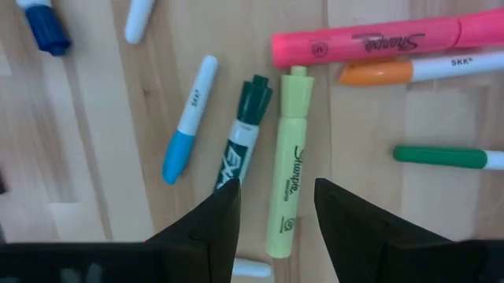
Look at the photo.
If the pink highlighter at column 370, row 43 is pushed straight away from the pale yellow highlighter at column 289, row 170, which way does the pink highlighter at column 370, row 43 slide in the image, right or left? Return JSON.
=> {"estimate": "right"}
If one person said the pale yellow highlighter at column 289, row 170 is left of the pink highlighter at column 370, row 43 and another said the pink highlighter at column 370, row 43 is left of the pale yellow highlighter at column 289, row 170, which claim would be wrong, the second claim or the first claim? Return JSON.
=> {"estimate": "the second claim"}
